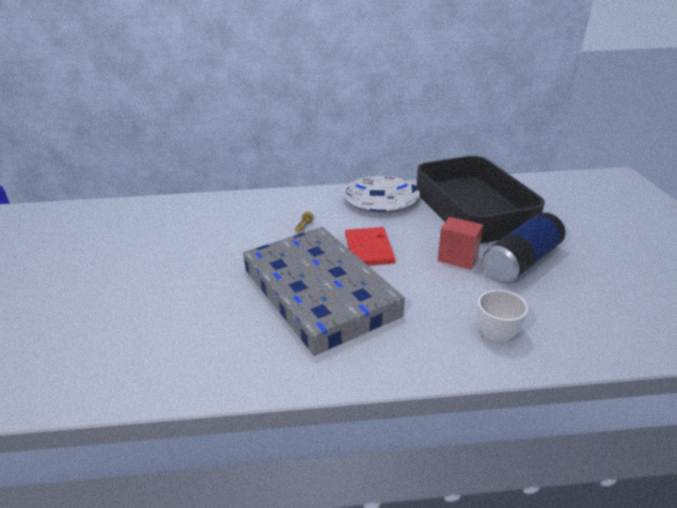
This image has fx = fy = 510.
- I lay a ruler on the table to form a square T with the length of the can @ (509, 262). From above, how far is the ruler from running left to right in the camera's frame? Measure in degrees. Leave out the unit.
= 48
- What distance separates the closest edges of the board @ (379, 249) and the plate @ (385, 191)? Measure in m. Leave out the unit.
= 0.043
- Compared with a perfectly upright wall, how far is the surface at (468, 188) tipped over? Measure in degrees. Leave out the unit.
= 90
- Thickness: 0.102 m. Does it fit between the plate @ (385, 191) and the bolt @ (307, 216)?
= No
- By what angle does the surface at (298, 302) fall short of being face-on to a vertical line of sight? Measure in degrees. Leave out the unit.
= 0
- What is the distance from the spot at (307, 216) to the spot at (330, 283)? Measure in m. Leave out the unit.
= 0.207
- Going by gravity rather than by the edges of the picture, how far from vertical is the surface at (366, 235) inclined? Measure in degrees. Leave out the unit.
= 90
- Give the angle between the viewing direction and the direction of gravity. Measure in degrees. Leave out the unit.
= 56
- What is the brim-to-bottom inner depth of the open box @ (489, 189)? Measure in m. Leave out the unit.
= 0.040
